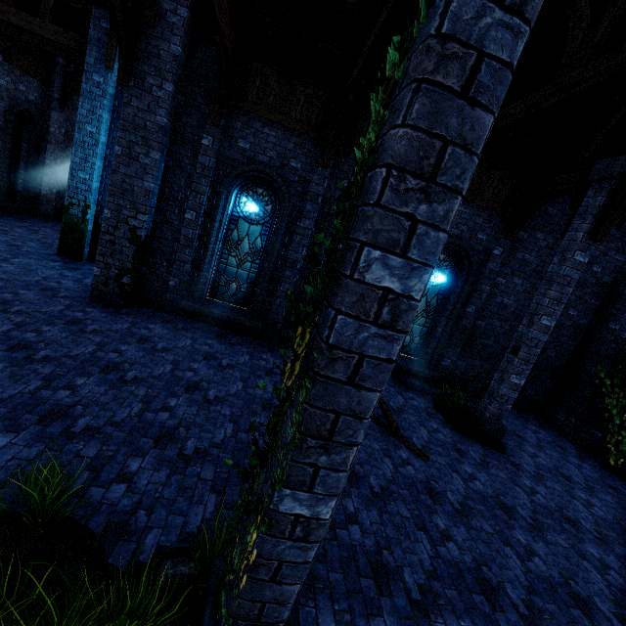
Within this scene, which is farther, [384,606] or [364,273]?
[384,606]

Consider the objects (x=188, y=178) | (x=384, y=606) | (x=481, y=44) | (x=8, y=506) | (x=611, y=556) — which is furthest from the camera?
(x=188, y=178)

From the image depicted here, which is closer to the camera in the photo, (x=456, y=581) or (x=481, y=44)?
(x=481, y=44)

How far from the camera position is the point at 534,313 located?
7578mm

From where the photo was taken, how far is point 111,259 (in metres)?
8.23

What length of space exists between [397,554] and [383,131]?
4.77 m

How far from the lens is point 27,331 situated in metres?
6.07

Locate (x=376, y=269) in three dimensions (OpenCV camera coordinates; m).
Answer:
(0.34, -0.23, 1.68)

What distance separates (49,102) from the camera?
1452 cm

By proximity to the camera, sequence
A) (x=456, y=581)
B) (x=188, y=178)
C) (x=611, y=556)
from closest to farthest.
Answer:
(x=456, y=581) < (x=611, y=556) < (x=188, y=178)

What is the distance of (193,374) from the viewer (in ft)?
21.5

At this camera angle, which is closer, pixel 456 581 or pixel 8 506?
pixel 8 506

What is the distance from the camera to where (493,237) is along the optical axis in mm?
9648

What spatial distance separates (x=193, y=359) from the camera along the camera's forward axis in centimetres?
714

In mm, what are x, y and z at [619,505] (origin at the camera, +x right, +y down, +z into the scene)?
(7053, 4421, 7199)

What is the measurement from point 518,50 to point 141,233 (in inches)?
340

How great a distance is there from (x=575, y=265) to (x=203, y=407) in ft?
28.0

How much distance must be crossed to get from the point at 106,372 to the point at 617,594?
29.0ft

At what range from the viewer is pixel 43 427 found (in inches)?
161

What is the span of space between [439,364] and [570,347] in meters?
4.79

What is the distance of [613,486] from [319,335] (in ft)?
35.2

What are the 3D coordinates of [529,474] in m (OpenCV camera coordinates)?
(4.96, 3.71, 7.17)

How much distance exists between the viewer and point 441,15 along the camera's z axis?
1.44 meters
